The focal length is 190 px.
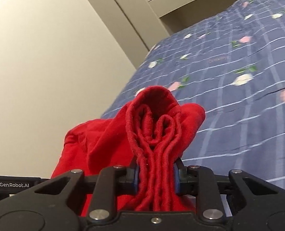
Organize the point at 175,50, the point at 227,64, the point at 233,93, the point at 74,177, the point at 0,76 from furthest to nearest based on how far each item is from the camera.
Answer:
the point at 0,76, the point at 175,50, the point at 227,64, the point at 233,93, the point at 74,177

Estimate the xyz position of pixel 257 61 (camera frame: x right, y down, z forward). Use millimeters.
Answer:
(279, -132, 400)

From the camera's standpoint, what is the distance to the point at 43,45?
130.3cm

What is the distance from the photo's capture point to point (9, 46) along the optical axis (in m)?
1.082

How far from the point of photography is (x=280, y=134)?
22.3cm

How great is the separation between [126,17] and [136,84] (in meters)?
1.242

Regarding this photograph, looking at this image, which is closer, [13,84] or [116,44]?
[13,84]

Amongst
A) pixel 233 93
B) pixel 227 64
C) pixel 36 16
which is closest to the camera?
pixel 233 93

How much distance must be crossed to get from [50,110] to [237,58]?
123.6 cm

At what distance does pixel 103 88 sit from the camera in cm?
169.4

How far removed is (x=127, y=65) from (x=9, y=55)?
121.7cm

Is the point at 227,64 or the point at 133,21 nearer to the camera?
the point at 227,64

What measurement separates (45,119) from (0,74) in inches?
18.38

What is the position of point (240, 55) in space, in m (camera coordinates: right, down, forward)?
(0.276, -0.172, 0.485)

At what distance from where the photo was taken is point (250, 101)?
324 millimetres

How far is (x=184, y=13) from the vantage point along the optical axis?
167.7 centimetres

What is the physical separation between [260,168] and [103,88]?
1.601 m

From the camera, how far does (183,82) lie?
21.50 inches

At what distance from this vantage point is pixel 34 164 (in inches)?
44.04

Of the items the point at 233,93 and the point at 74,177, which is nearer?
the point at 74,177

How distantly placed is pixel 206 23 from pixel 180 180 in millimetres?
1089

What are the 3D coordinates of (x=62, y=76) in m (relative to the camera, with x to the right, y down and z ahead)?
(-0.631, -0.302, 1.404)

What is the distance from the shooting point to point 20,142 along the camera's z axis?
1073mm
